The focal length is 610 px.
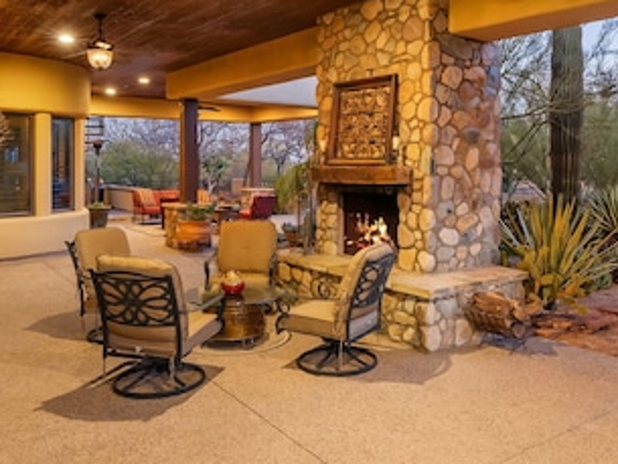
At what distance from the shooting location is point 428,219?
5.22 meters

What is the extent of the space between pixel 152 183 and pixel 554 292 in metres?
17.4

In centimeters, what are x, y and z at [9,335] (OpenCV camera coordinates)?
(-255, 85, 553)

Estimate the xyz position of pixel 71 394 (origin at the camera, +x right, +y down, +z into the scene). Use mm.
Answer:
(-1504, 1015, 4153)

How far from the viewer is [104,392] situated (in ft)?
13.7

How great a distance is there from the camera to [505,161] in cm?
837

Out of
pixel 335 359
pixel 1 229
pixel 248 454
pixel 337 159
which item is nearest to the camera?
pixel 248 454

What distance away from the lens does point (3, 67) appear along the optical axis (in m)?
8.98

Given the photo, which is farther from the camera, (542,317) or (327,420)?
(542,317)

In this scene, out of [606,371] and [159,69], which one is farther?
[159,69]

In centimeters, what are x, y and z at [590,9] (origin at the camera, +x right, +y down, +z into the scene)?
(200, -158, 403)

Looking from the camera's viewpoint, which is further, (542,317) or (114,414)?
(542,317)

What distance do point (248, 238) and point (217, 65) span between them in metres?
3.75

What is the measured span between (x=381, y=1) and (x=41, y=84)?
6.18 meters

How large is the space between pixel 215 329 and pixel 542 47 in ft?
20.3

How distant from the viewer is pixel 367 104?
5703mm

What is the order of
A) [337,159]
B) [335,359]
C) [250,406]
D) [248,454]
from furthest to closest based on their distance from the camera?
[337,159] → [335,359] → [250,406] → [248,454]

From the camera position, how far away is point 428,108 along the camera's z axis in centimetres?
511

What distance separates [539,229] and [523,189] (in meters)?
3.97

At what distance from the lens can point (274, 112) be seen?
14.5 metres

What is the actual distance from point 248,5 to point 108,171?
1717cm

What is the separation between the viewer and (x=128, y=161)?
2169 cm

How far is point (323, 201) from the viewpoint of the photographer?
21.0ft
